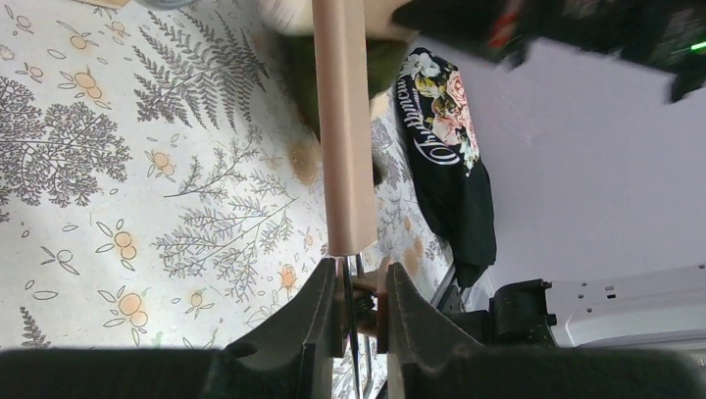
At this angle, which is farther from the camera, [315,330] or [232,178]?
[232,178]

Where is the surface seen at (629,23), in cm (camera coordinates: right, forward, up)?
(16.7, 24.9, 10.7)

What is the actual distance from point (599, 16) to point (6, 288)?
1.142 ft

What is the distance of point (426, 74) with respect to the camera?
674 mm

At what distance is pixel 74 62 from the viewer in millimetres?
251

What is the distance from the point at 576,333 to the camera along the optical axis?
0.440 meters

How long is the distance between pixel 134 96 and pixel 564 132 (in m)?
0.661

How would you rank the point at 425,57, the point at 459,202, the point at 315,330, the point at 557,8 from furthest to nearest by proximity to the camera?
the point at 425,57 > the point at 459,202 > the point at 557,8 > the point at 315,330

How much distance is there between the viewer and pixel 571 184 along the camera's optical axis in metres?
0.725

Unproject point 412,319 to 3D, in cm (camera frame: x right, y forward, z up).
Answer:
(1.3, 8.9, -2.6)

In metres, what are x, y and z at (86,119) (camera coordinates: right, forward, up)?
(-0.152, 0.246, 0.046)

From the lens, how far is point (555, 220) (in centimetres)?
75.3

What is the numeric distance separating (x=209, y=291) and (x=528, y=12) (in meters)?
0.272

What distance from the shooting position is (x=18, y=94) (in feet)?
0.725

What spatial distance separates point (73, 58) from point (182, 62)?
8.0 cm

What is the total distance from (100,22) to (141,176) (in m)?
0.102

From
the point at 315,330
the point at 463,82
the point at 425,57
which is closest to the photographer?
the point at 315,330

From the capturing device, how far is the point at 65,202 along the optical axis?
0.735 feet

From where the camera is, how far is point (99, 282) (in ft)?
0.741

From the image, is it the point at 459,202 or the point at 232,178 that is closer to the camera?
the point at 232,178

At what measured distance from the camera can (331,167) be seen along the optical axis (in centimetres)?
12.4

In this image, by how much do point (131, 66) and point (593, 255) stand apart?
0.764 m
